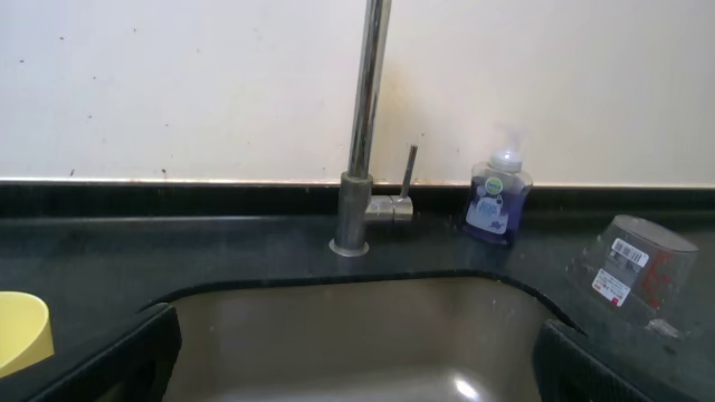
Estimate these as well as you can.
Input: Which is farther away in this picture, the spot at (484,149) or the yellow cup?
Output: The spot at (484,149).
Input: Any idea how far the spot at (631,104) is from the spot at (115,98) in centimeters?
Output: Approximately 75 cm.
Input: Point to the soap bottle.
Output: (495,203)
Input: What distance is there between the spot at (626,261) and the sink basin seen at (359,324) in centimeters?
Output: Approximately 30 cm.
Input: the depth at the spot at (34,120) in centimeters?
Output: Approximately 40 cm.
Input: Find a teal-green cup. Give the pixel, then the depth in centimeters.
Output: Not in this picture.
